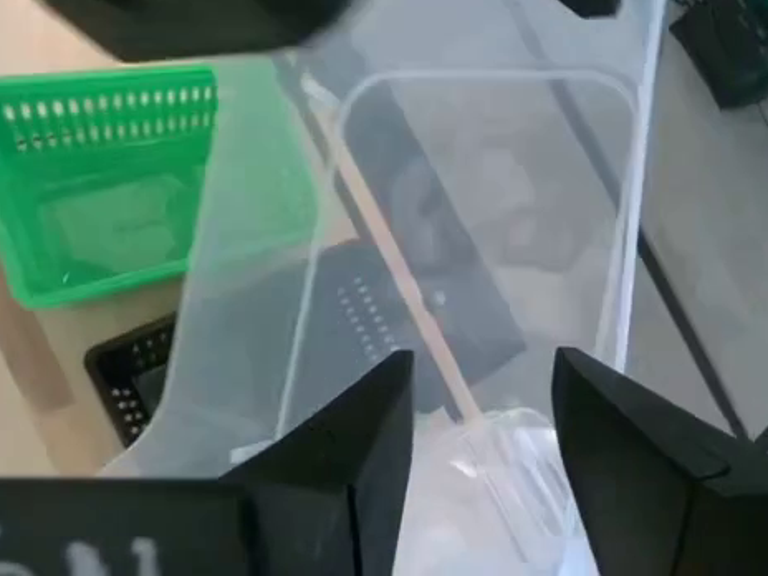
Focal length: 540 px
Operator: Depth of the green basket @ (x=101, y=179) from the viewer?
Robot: Approximately 345 millimetres.
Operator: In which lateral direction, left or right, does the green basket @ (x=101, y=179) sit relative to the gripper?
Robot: Left.
